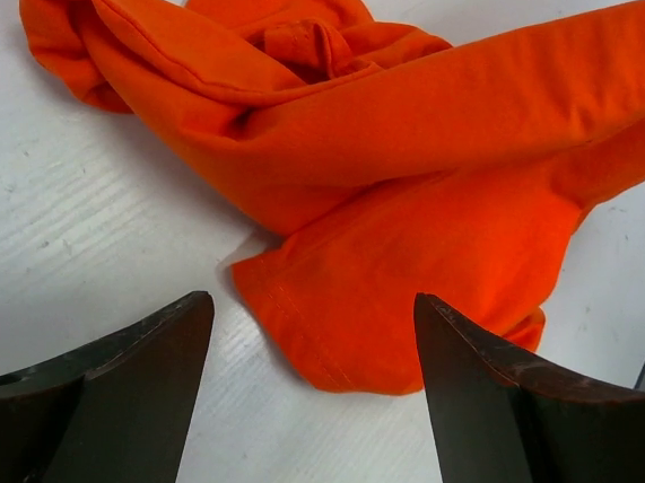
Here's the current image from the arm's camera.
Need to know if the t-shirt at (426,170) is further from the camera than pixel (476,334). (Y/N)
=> Y
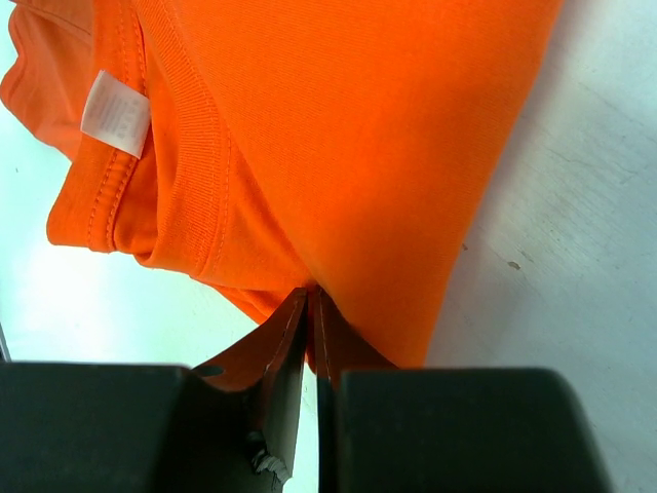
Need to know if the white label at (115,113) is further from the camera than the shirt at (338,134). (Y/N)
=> Y
